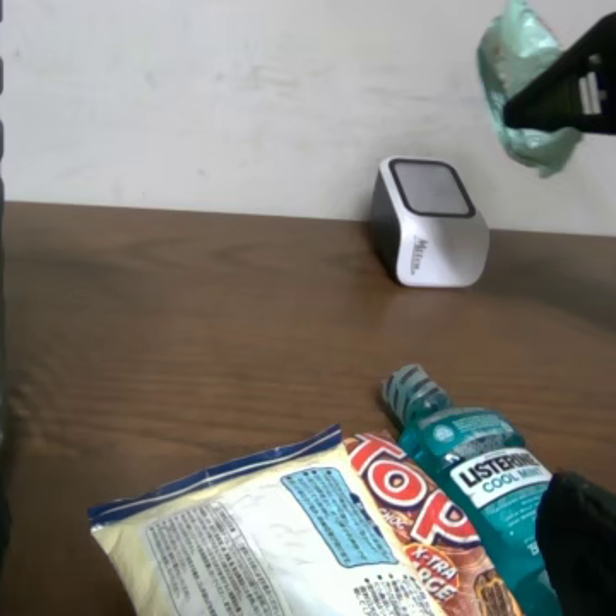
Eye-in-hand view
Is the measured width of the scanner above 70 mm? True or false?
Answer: True
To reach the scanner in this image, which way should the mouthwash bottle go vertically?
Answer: Up
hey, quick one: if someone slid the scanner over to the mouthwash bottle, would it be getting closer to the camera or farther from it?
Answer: Closer
